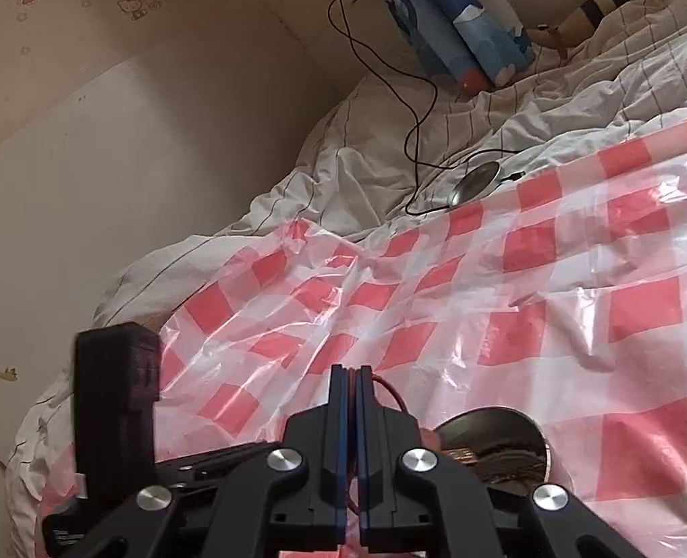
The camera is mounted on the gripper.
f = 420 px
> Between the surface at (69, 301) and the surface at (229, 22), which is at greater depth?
surface at (229, 22)
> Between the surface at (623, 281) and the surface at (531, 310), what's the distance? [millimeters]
82
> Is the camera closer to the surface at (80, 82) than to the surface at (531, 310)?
No.
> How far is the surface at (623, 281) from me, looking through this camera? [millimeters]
264
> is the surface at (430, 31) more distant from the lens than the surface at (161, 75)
No.
